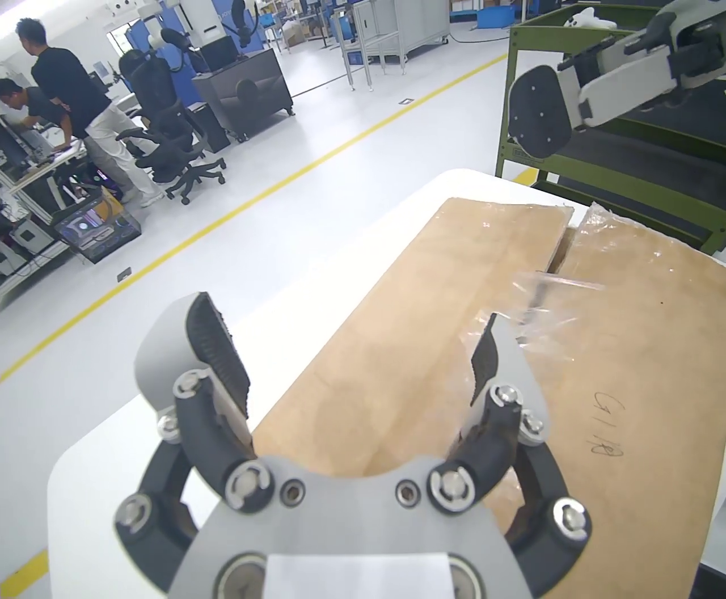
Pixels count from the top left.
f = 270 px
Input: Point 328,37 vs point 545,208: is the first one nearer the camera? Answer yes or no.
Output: no
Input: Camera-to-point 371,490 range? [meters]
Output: 0.06 m
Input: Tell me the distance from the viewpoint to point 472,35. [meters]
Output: 3.65 m
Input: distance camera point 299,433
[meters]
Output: 0.19 m
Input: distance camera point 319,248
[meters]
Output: 1.56 m
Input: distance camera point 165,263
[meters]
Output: 1.90 m
